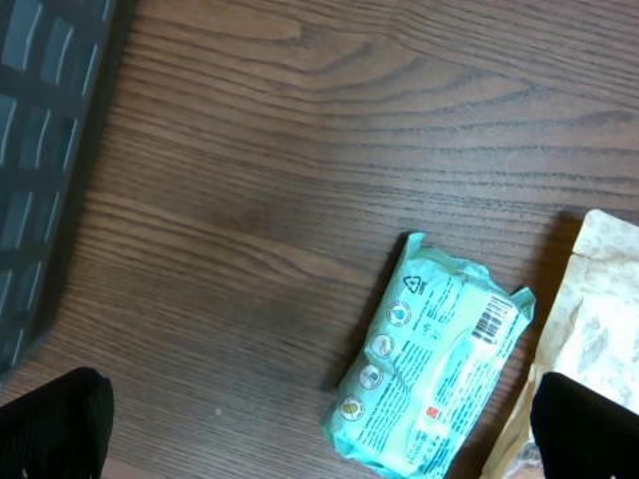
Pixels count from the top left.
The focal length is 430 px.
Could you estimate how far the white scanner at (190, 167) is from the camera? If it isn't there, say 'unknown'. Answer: unknown
Please tell me the depth of point (638, 410) as seen from the camera. Answer: 20.9 cm
Are the camera and the beige bag at (635, 319) separated by more than 10 cm? If it isn't there, say 'unknown'. Answer: Yes
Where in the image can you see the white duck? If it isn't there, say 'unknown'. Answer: unknown
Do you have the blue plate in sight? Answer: No
